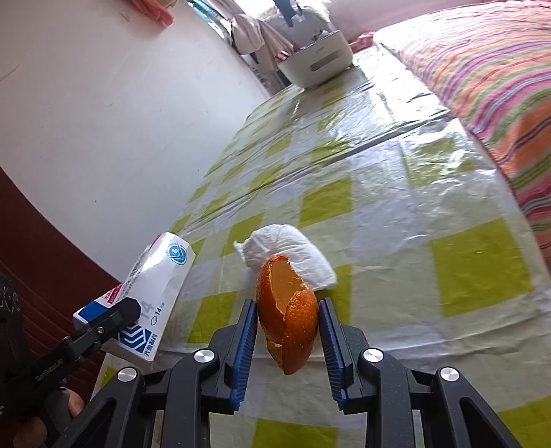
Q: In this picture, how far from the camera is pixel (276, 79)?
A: 180.4 cm.
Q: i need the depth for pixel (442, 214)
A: 15.9 cm.
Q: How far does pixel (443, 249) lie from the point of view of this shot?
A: 14.1 cm.
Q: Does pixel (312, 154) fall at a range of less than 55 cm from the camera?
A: Yes.
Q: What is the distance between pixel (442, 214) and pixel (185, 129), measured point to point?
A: 98.4 cm.
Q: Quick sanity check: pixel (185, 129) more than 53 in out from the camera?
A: No.
